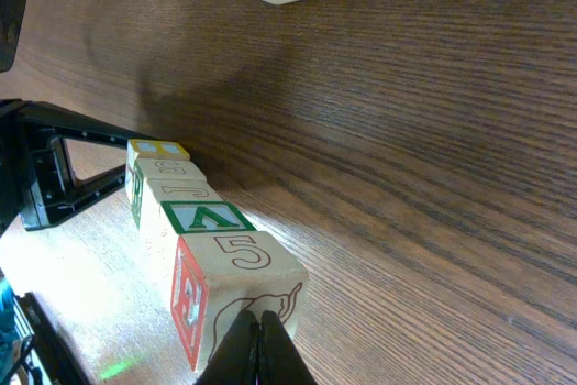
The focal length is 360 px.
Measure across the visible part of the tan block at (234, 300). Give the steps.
Physical size ≈ 4.1 cm
Endpoints: (171, 303), (304, 297)
Size in pixels = √((304 − 171)² + (303 − 297)²) = 133 px
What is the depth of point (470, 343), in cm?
12.1
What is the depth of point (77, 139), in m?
0.20
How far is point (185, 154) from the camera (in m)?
0.20
